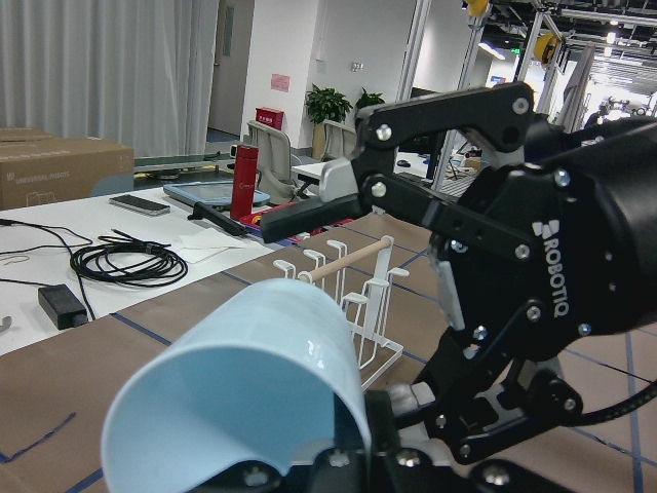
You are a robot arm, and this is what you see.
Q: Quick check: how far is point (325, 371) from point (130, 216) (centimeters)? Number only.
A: 131
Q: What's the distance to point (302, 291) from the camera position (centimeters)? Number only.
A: 19
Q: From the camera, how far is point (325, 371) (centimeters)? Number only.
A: 13
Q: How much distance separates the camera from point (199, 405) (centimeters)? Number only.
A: 18
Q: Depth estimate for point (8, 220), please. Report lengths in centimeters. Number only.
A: 114
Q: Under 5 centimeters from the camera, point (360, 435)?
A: No.
